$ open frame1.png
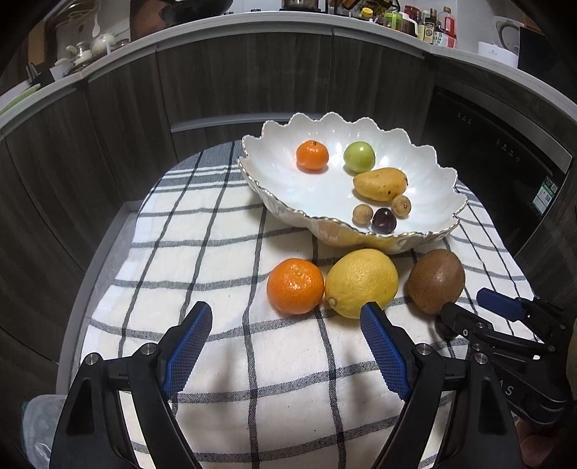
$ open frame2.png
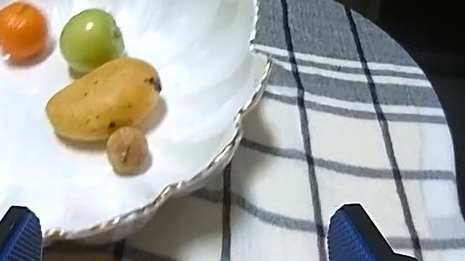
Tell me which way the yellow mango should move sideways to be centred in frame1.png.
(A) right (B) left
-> B
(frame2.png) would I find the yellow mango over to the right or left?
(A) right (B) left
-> B
